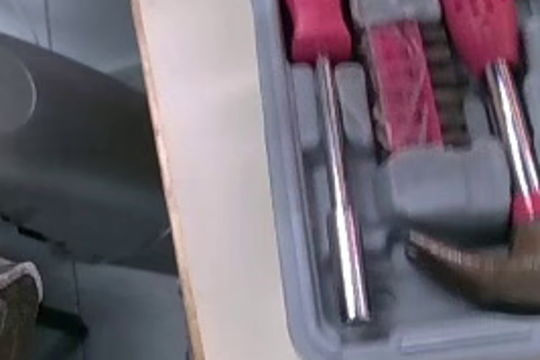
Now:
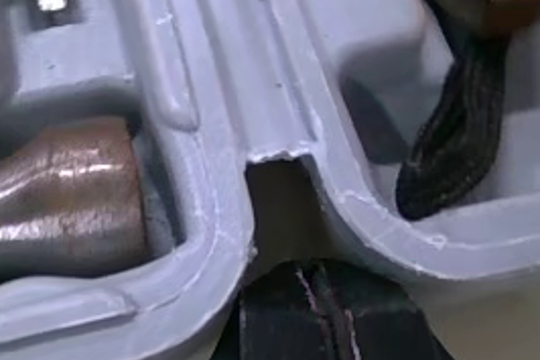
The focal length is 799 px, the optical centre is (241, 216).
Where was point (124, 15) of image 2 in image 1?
out of view
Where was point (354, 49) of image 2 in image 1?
out of view
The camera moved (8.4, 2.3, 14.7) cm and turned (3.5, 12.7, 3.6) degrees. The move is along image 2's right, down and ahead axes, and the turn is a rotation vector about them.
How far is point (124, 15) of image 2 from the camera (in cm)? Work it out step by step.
Same point in image 1: out of view, so can't triangulate
Estimated depth ≈ 9.8 cm
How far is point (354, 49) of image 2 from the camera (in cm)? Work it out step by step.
Same point in image 1: out of view, so can't triangulate
Estimated depth ≈ 9.8 cm
